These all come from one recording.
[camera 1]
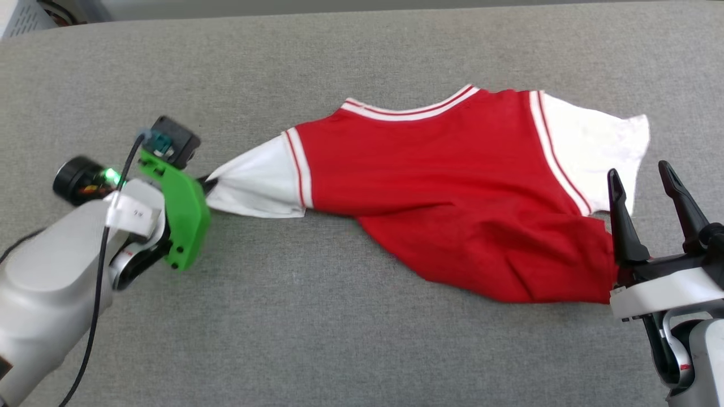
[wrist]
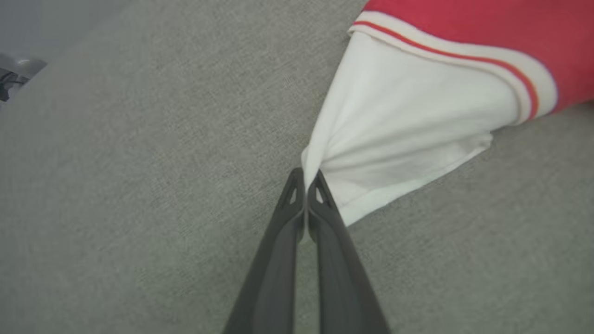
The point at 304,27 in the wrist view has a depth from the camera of 15.3 cm.
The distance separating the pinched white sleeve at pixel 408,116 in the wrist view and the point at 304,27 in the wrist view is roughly 9.2 cm.
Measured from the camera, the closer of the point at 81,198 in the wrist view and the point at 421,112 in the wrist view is the point at 421,112 in the wrist view.
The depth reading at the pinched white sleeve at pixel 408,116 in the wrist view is 12.1 cm.
